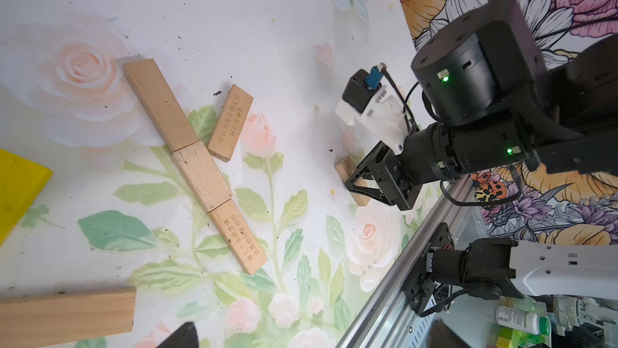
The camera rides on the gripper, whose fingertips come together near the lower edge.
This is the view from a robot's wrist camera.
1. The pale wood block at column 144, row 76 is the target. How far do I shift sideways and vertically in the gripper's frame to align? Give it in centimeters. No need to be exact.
You'd move 15 centimeters to the left and 9 centimeters up.
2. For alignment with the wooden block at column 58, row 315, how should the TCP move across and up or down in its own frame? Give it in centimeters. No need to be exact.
To line the gripper up with the wooden block at column 58, row 315 in its own frame, it should move 18 centimeters to the left and 5 centimeters down.
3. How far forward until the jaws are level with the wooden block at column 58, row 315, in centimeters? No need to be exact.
Looks like 5 centimeters.
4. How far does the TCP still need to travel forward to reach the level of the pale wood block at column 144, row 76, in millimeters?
Estimated 167 millimeters.
